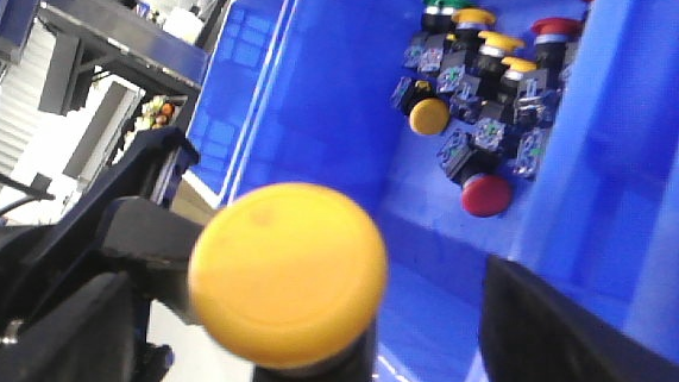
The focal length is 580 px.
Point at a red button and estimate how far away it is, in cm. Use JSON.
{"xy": [486, 193], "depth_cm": 44.6}
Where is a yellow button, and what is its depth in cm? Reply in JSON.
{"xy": [287, 279], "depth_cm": 10.3}
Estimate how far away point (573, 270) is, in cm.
19.6
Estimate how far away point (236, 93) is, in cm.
106.7
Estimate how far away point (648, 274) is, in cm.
15.0
